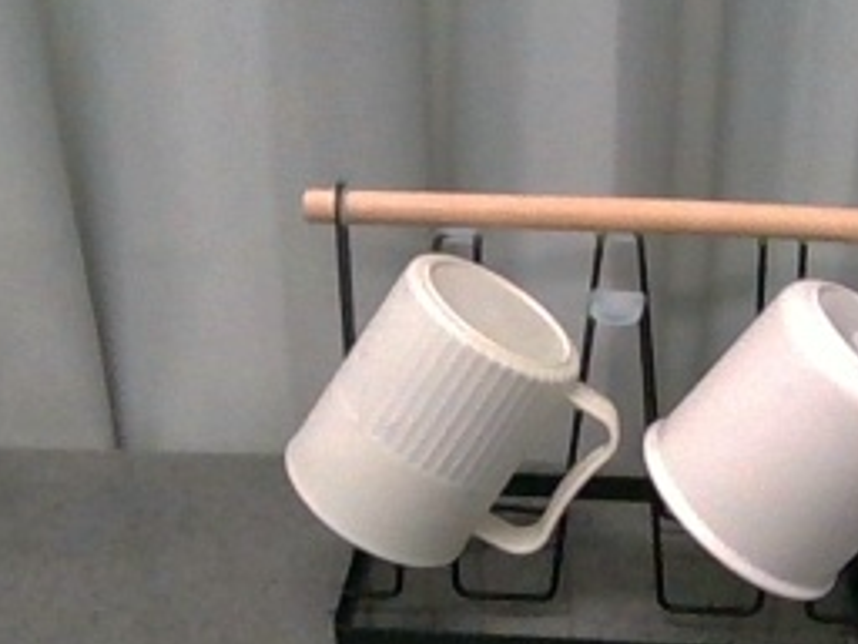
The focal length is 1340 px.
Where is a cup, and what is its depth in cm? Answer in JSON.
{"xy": [460, 370], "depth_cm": 47.6}
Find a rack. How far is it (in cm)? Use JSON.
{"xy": [571, 605], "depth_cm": 59.1}
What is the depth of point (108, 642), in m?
0.570
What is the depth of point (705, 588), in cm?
59.9
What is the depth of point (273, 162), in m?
0.626
